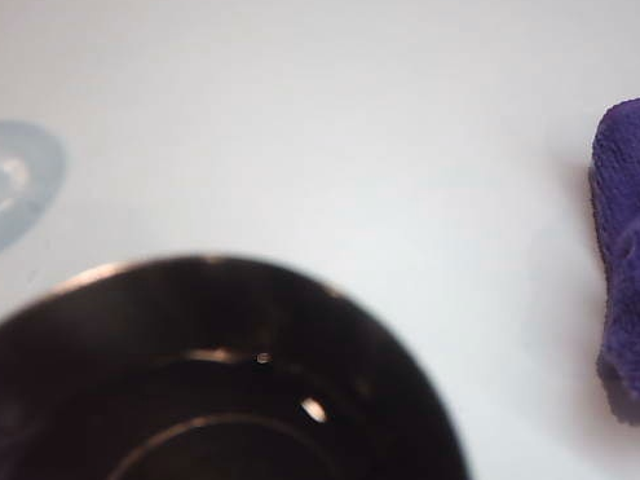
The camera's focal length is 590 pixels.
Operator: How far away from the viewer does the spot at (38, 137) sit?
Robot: ~25.8 cm
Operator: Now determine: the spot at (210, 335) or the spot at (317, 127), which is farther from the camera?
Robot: the spot at (317, 127)
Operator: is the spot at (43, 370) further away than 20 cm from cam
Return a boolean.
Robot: false
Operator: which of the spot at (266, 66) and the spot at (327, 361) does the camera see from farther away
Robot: the spot at (266, 66)
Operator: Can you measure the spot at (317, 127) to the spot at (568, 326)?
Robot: ~12.8 cm
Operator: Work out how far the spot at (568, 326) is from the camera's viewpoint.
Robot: ~18.2 cm
